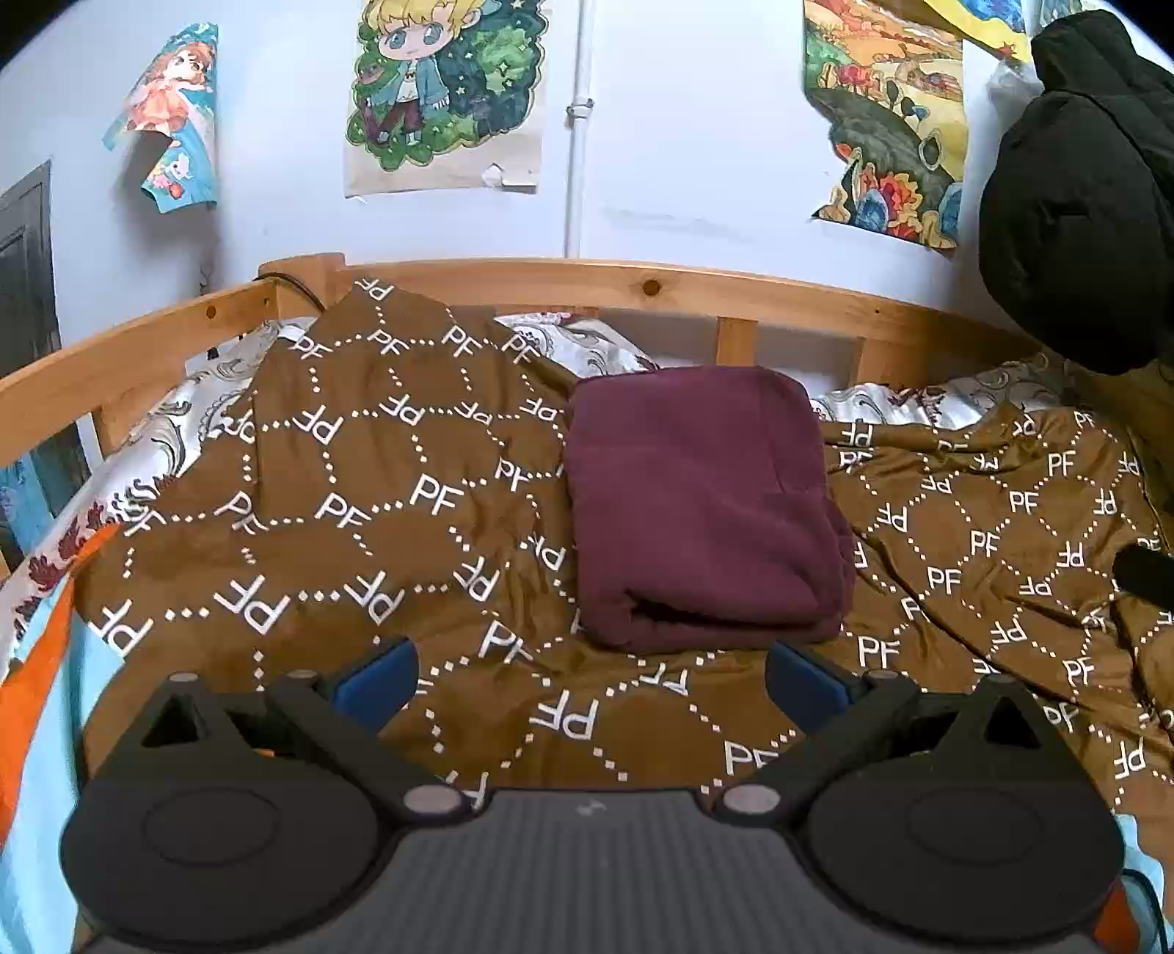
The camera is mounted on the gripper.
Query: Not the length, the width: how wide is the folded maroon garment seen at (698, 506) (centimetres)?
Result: Around 18.2 centimetres, I'd say.
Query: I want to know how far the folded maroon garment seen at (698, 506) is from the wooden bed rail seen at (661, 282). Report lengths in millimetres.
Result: Just about 354 millimetres.
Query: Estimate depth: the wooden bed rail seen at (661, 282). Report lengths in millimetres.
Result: 601 millimetres from the camera.
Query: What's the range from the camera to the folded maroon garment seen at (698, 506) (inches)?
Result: The depth is 14.4 inches.
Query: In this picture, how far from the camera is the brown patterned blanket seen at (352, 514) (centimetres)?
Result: 34.0 centimetres from the camera.
